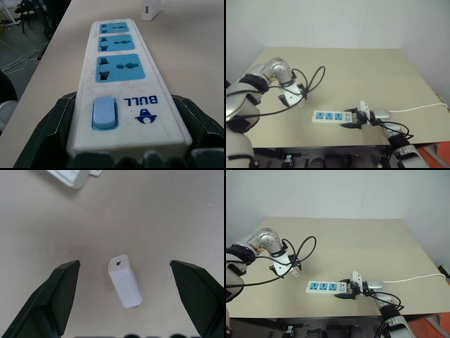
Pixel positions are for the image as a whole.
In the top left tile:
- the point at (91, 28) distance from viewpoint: 0.160 metres
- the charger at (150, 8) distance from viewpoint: 0.234 metres
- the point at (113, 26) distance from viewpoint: 0.157 metres
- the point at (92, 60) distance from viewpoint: 0.106 metres
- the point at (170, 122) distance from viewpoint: 0.064 metres
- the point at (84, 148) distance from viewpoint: 0.058 metres
